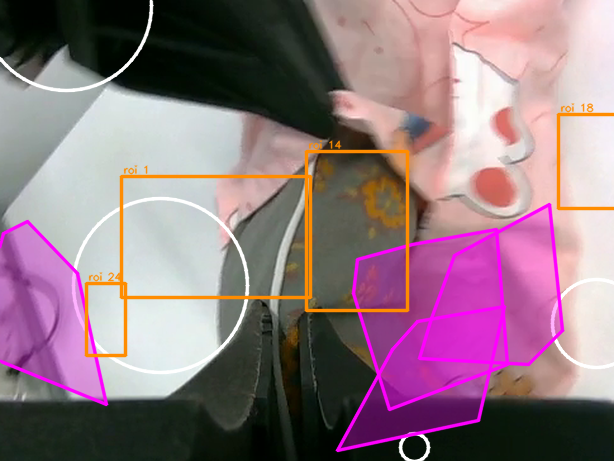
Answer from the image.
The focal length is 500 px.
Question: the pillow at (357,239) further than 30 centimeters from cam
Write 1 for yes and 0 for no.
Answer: 0

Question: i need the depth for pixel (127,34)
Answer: approximately 14.4 centimeters

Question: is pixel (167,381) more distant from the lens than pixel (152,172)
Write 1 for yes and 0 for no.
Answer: 0

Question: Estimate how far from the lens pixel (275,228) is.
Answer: approximately 16.5 centimeters

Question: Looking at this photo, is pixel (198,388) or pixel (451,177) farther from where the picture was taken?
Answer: pixel (451,177)

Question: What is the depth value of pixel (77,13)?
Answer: approximately 13.3 centimeters

